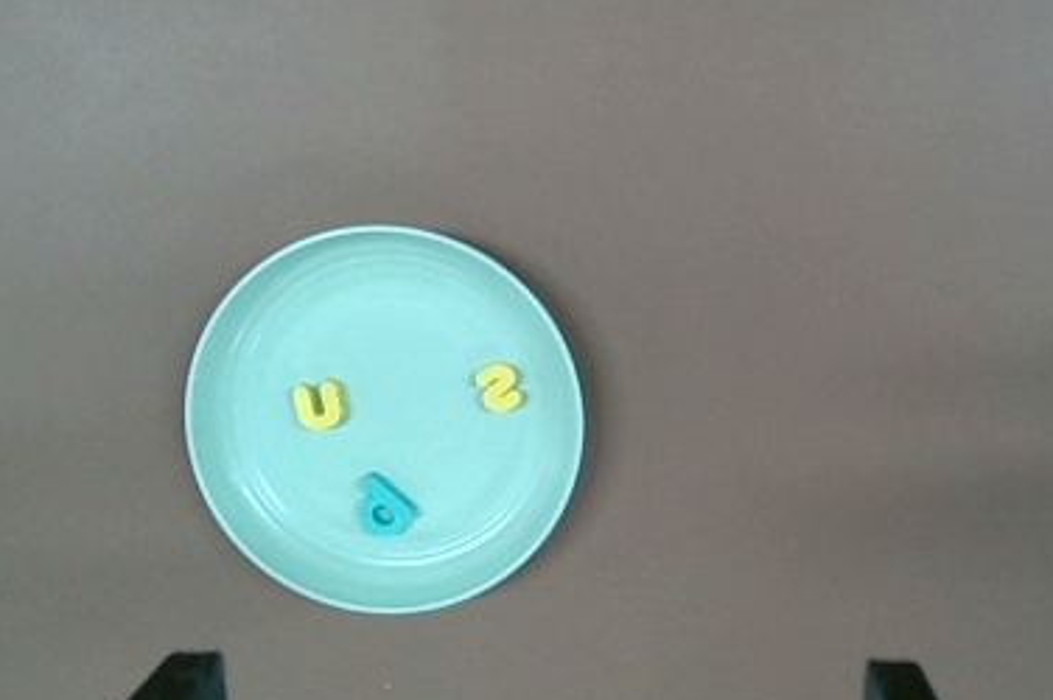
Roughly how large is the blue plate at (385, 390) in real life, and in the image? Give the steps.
True size ≈ 20.0 cm
Edges: (186, 420), (583, 420)
Size in the image = 583 − 186 = 397 px
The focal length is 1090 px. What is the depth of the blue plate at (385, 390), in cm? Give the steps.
Distance from the camera = focal length × true size / size in the image = 1090 × 20.0 / 397 = 54.9 cm
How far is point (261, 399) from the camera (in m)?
0.56
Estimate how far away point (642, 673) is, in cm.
58.0
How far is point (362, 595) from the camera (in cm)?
55.9
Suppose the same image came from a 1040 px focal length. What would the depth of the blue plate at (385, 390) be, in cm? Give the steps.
Distance from the camera = focal length × true size / size in the image = 1040 × 20.0 / 397 = 52.4 cm
